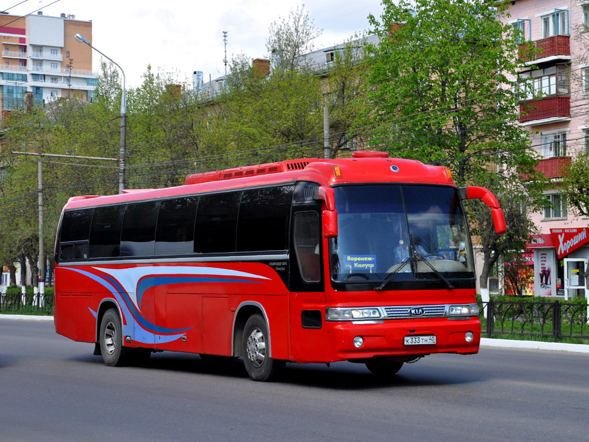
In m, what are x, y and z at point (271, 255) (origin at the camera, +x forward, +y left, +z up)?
(12.83, 0.33, -0.49)

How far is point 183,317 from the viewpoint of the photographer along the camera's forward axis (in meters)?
15.0

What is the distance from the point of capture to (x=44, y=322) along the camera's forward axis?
129ft

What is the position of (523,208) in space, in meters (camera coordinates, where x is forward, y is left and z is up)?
(33.94, -8.46, 0.48)

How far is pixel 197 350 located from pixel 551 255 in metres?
38.3

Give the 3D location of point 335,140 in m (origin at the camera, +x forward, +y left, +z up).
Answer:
(47.44, -2.13, 4.18)

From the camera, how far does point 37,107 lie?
68000 mm

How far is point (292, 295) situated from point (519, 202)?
882 inches

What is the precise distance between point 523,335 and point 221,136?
89.5 feet

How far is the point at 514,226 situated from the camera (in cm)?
3250

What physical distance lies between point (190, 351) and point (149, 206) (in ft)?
9.30

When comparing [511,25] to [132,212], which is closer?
[132,212]

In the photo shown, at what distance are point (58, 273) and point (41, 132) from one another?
1874 inches

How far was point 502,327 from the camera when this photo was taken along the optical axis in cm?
2378

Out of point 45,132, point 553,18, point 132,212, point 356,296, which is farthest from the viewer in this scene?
point 45,132

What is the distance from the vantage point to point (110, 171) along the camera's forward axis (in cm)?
5569

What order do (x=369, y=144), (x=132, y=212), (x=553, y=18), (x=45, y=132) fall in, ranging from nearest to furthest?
(x=132, y=212)
(x=369, y=144)
(x=553, y=18)
(x=45, y=132)

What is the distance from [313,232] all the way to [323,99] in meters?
34.9

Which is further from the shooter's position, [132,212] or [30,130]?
[30,130]

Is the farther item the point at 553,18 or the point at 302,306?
the point at 553,18

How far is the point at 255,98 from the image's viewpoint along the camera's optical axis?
47906 millimetres

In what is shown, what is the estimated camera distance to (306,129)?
4538 centimetres

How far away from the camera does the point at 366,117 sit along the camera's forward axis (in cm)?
4184
